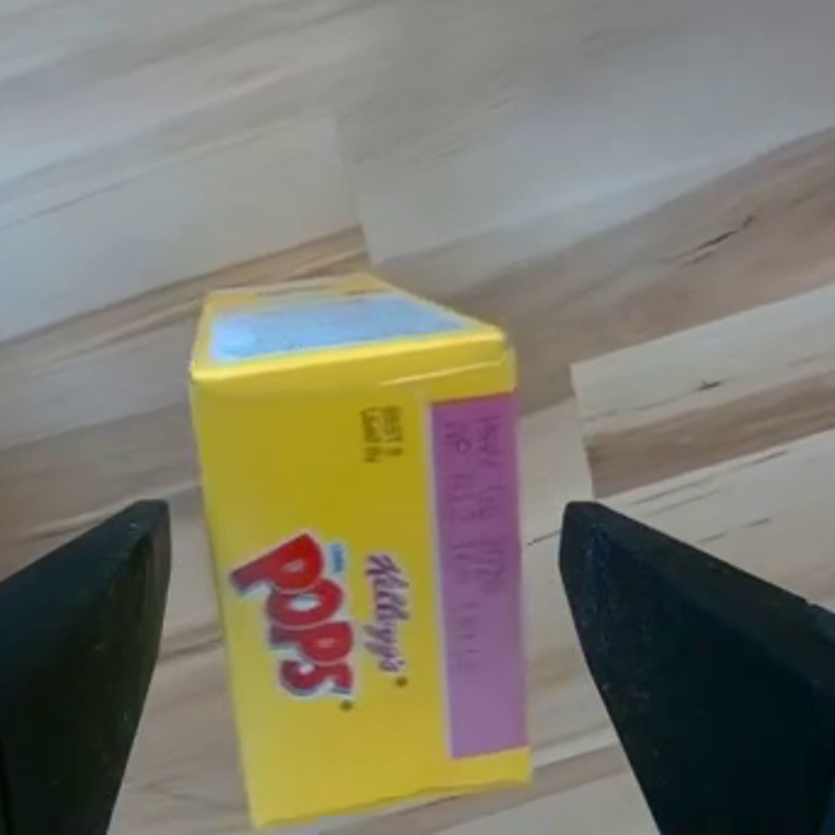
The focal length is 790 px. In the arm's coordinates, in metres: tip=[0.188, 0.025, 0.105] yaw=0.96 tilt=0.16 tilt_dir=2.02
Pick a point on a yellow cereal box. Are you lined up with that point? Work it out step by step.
Yellow cereal box: at (359, 544)
Spot straight below the gripper: (374, 534)
Error right in the image ≈ -0.002 m
Error up in the image ≈ -0.001 m
Image right, in the arm's axes = (cos(yaw), sin(yaw)) = (cos(0.96), sin(0.96)) = (0.574, 0.819)
Image up, in the arm's axes = (-sin(yaw), cos(yaw)) = (-0.819, 0.574)
Move = error right * image right + error up * image up = -0.002 * (0.574, 0.819) + (-0.001) * (-0.819, 0.574) = (0.000, -0.002) m
Goal = tip + move = (0.188, 0.025) + (0.000, -0.002) = (0.188, 0.023) m
Distance to move = sqrt(0.000^2 + (-0.002)^2) = 0.002 m
Lined up (within 0.02 m)? 0.002 < 0.02, so yes
